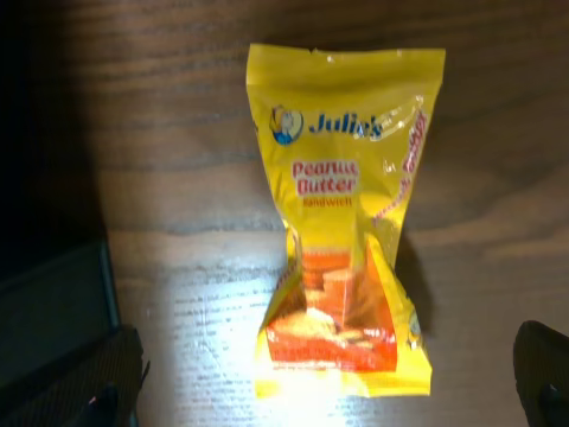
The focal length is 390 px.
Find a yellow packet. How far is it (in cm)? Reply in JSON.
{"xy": [343, 104], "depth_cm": 12.0}
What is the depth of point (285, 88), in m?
0.12
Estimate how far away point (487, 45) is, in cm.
13.3
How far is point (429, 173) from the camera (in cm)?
14.4
